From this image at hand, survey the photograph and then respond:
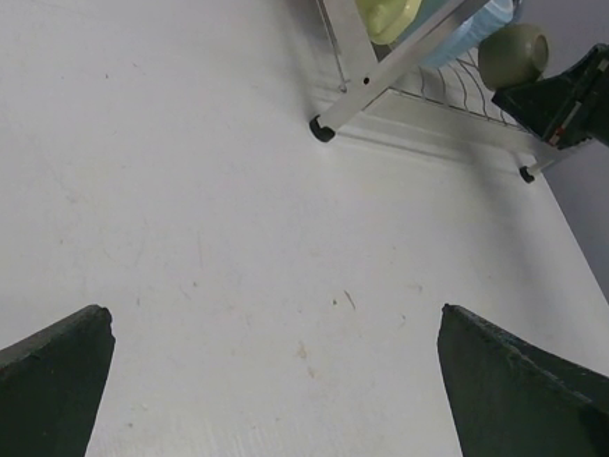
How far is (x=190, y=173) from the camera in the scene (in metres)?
0.347

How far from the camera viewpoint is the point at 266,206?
380 millimetres

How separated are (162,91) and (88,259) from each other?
0.142 m

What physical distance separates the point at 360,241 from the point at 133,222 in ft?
0.626

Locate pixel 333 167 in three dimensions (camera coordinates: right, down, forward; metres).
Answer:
(0.024, -0.050, 0.455)

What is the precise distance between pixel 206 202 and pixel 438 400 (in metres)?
0.224

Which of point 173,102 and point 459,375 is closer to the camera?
point 459,375

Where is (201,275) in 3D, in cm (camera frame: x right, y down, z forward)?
(-6.0, 2.7, 31.6)

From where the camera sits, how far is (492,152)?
0.697 meters

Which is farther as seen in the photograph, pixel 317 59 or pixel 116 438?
pixel 317 59

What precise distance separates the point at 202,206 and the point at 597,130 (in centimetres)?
40.2

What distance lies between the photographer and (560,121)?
1.805 feet

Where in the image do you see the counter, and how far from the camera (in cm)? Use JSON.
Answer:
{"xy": [179, 190], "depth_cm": 33.5}

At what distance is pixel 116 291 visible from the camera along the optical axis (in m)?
0.275

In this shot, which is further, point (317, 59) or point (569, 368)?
point (317, 59)

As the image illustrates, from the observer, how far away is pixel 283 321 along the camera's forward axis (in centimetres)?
34.1

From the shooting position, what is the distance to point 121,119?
0.330 m

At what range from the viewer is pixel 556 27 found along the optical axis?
80.5cm
